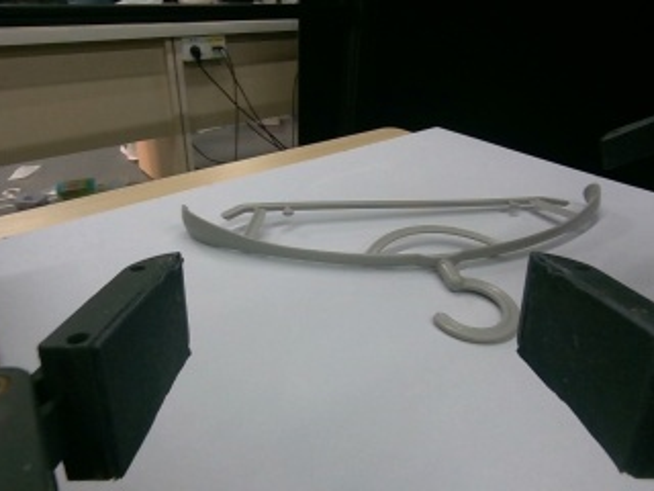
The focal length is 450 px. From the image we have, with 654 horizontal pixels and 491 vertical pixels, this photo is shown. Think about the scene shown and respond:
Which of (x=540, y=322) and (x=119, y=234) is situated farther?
(x=119, y=234)

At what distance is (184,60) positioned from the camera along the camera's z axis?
1.579 m

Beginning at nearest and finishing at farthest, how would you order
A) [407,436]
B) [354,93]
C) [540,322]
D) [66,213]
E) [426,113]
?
[540,322] < [407,436] < [66,213] < [426,113] < [354,93]

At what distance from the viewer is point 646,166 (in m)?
0.851

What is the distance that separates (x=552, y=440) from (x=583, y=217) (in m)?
0.251

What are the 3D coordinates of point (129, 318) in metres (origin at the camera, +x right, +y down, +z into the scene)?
(-0.033, 0.012, 0.074)

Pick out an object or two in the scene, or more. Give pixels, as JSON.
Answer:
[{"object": "hanger", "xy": [397, 246]}]

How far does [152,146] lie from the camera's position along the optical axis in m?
1.944

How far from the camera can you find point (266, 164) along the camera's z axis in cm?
59.6

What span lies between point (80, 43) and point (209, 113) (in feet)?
1.603

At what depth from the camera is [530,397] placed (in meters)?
0.254

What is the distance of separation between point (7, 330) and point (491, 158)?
0.554 m

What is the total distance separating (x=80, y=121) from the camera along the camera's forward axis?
4.844 feet

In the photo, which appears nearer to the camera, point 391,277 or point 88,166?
point 391,277

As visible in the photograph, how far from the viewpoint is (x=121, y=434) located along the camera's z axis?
0.071 metres

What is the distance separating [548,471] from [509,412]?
0.035 m

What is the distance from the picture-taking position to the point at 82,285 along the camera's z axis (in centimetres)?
32.9

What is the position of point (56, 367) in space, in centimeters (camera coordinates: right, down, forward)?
(-4.0, 1.8, 6.4)
